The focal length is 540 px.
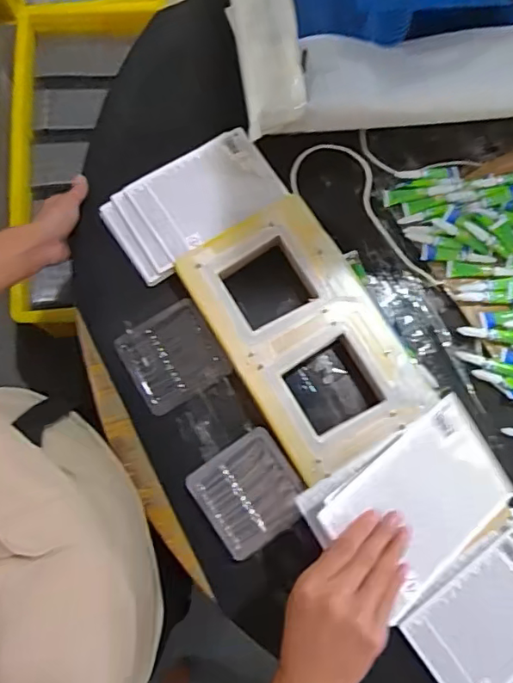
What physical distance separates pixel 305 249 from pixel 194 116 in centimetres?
23.5

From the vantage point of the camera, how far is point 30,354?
89.6cm

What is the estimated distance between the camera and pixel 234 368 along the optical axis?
1.974 ft

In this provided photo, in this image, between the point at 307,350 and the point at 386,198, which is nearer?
the point at 307,350

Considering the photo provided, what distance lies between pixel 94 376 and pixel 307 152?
0.372 metres

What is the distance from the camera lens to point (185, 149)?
665mm

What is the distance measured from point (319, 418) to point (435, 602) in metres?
0.226

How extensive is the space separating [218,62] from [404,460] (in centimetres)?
54.6

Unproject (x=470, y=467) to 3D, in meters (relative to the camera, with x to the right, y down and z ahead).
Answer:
(0.194, 0.114, 0.490)

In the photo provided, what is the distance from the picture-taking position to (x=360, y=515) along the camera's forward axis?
444 mm

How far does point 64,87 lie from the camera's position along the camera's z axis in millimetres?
950

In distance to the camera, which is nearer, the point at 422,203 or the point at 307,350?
the point at 307,350

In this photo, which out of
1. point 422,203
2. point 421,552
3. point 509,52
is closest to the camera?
point 421,552

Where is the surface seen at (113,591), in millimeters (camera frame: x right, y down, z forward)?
(-107, 187, 403)

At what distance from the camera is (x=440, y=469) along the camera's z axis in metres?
0.482

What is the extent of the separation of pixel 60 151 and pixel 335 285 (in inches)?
22.88

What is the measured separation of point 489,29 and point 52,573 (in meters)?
0.653

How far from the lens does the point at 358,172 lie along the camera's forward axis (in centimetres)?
66.2

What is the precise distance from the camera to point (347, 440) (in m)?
0.580

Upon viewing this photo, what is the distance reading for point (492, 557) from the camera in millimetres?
585

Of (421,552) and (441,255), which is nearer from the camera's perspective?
(421,552)

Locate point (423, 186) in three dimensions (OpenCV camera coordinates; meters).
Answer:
(0.203, -0.190, 0.660)

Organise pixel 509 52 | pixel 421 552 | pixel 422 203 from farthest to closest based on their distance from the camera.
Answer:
1. pixel 422 203
2. pixel 509 52
3. pixel 421 552
